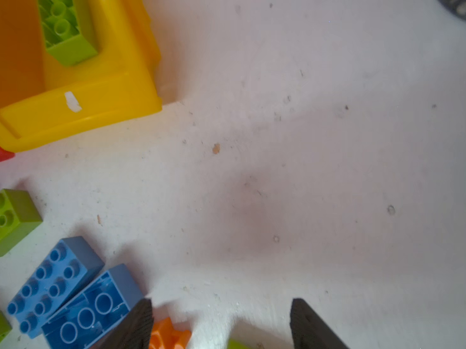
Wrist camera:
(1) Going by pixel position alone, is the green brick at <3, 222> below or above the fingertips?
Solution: In the image, the green brick at <3, 222> is above the fingertips.
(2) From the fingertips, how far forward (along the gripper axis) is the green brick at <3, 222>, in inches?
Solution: 2.9 in from the fingertips.
